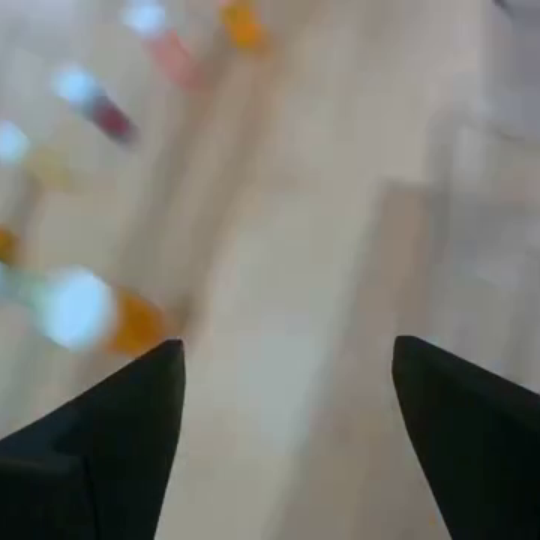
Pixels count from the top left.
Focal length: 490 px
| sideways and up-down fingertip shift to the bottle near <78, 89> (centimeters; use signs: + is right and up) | [-12.4, 6.2] |
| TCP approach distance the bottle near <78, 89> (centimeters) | 26.3 |
